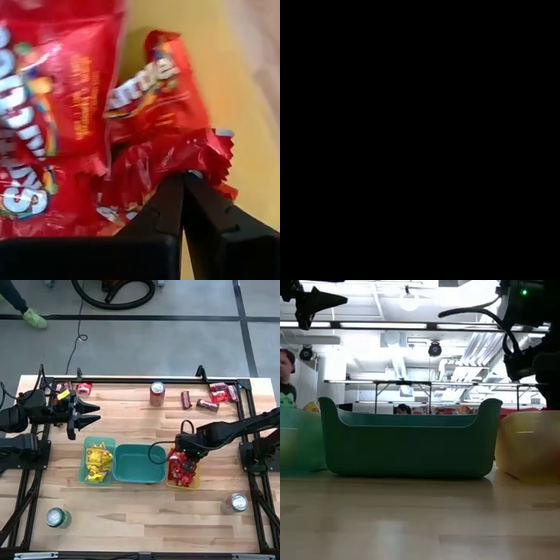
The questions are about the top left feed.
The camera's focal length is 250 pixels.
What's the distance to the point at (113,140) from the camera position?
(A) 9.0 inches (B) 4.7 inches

(B) 4.7 inches

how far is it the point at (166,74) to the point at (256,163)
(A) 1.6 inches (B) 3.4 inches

(B) 3.4 inches

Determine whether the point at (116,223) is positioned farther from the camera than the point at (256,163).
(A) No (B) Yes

(A) No

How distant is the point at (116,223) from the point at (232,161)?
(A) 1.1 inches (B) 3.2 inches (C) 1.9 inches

(B) 3.2 inches

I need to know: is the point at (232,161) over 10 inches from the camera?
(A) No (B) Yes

(A) No

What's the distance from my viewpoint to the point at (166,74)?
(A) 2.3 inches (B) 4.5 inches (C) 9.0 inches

(B) 4.5 inches

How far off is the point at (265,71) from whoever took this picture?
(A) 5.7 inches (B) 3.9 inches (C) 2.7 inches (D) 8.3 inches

(A) 5.7 inches

